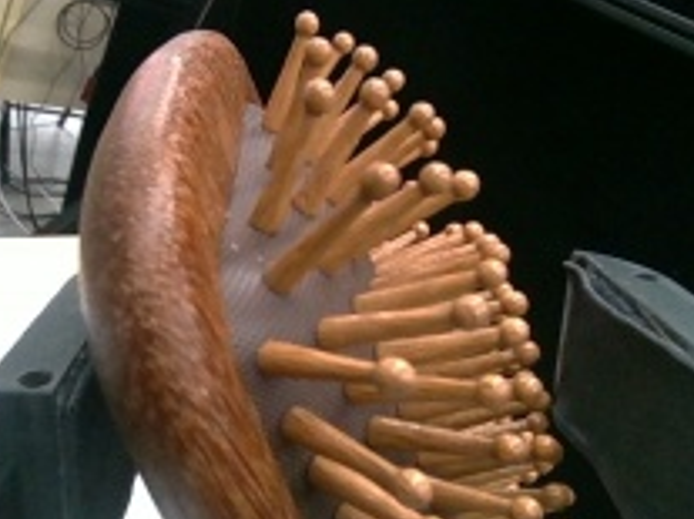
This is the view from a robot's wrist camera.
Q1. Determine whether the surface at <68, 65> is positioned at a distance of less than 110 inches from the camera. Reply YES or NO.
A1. YES

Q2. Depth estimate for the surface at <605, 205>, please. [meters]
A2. 1.149

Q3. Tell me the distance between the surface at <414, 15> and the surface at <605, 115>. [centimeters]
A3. 39.4

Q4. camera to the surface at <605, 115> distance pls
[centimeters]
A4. 113.4

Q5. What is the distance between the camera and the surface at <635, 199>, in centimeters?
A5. 112.2

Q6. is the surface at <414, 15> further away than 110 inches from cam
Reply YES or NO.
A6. NO

